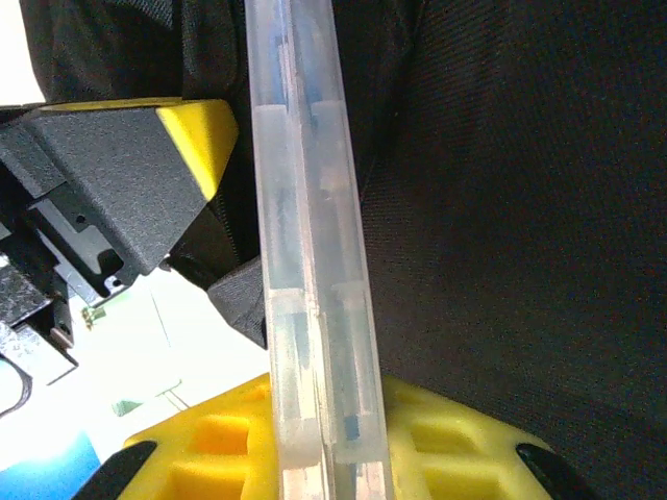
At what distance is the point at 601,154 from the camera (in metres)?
0.111

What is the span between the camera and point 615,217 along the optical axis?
0.372 ft

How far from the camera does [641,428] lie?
0.128 metres

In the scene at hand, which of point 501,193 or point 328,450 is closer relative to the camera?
point 328,450

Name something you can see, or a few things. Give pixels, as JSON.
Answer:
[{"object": "clear plastic box", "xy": [306, 239]}]

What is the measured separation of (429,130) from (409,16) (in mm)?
39

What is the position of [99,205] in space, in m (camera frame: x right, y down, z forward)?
(-0.073, -0.014, 0.129)

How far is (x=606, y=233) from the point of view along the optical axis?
117 millimetres

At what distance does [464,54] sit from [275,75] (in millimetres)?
79

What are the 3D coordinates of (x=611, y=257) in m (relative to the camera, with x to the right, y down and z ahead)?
(0.082, 0.003, 0.118)

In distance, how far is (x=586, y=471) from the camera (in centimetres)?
14.7

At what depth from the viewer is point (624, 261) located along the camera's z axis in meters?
0.115

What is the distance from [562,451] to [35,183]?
0.203 metres

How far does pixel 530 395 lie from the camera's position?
0.155 m

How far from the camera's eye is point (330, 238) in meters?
0.069

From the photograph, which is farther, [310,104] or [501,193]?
[501,193]

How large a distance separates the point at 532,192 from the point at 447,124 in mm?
37

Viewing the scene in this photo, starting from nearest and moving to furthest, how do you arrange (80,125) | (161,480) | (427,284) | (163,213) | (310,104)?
1. (161,480)
2. (310,104)
3. (80,125)
4. (163,213)
5. (427,284)
